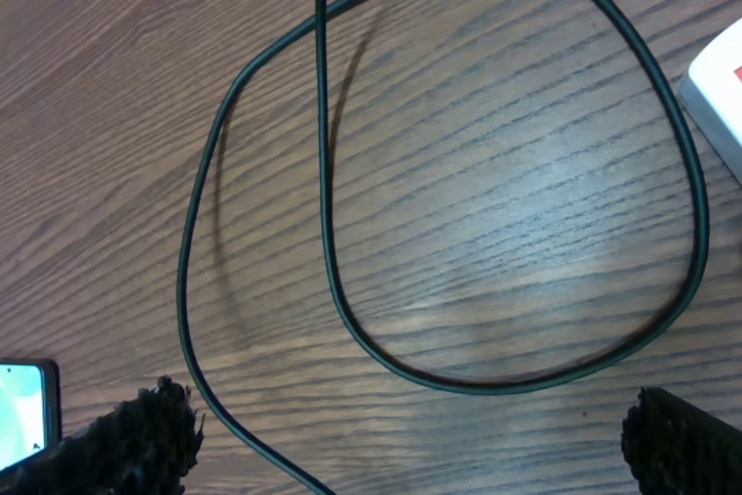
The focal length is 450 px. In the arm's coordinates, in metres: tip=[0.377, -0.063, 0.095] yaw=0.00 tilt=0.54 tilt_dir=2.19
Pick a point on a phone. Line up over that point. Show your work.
Phone: at (22, 406)
Where the gripper would land: (501, 327)
Offset right in the image ≈ -0.320 m
Offset up in the image ≈ -0.073 m
Image right, in the arm's axes = (cos(yaw), sin(yaw)) = (cos(0.00), sin(0.00)) = (1.000, 0.000)
Image up, in the arm's axes = (-sin(yaw), cos(yaw)) = (0.000, 1.000)
Move = offset right * image right + offset up * image up = -0.320 * (1.000, 0.000) + (-0.073) * (0.000, 1.000) = (-0.320, -0.073) m
Goal = tip + move = (0.377, -0.063) + (-0.320, -0.073) = (0.057, -0.136) m
Distance to move = sqrt((-0.320)^2 + (-0.073)^2) = 0.328 m
Lined up to begin with (within 0.02 m)? 0.328 >= 0.02, so no
